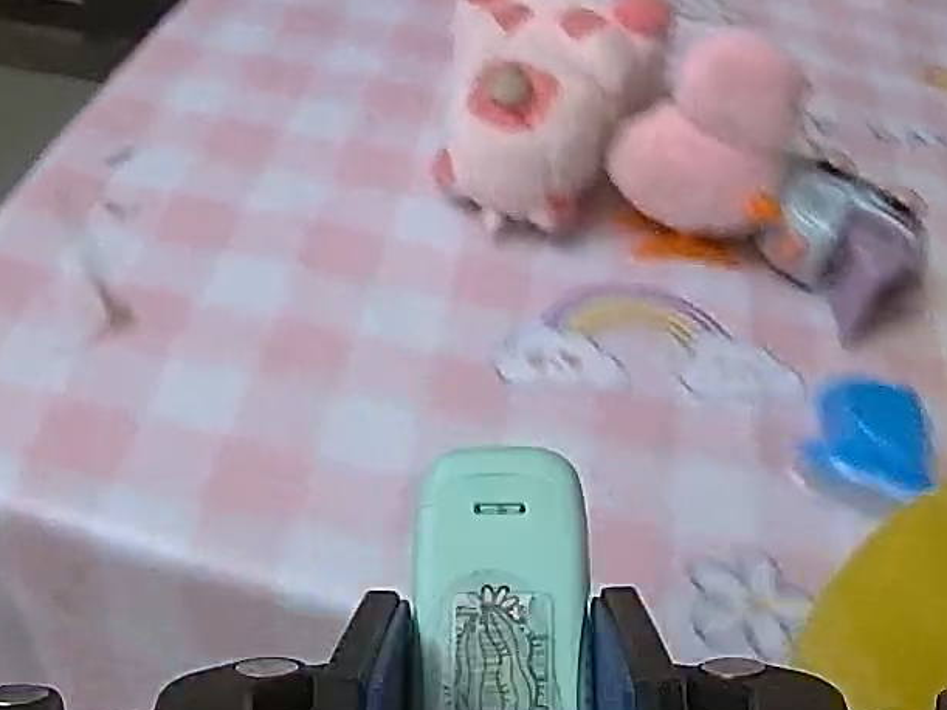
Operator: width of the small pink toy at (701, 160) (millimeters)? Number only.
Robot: 50
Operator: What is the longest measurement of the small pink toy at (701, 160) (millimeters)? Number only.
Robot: 75
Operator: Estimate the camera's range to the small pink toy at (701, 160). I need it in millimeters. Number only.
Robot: 400
